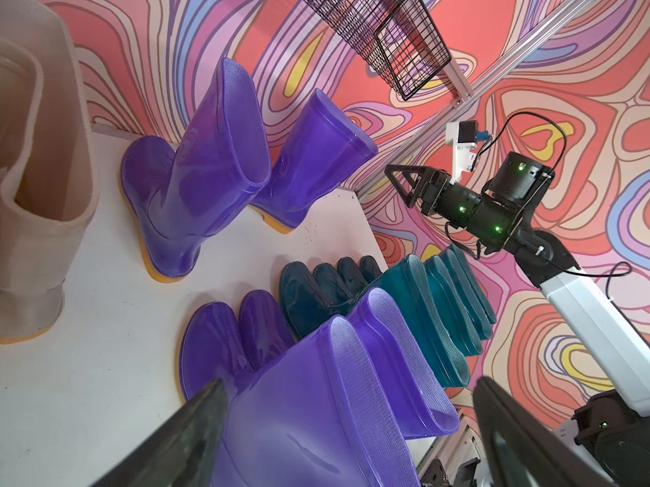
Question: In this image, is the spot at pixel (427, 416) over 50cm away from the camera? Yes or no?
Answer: No.

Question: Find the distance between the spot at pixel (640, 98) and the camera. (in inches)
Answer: It's about 19.9in away.

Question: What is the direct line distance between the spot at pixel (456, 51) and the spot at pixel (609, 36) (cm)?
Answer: Around 32.6cm, point to point.

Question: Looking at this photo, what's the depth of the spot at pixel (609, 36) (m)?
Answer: About 0.538m.

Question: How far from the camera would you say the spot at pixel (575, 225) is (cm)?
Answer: It's roughly 58.1cm from the lens.

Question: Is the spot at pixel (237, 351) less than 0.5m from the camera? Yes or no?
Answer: Yes.

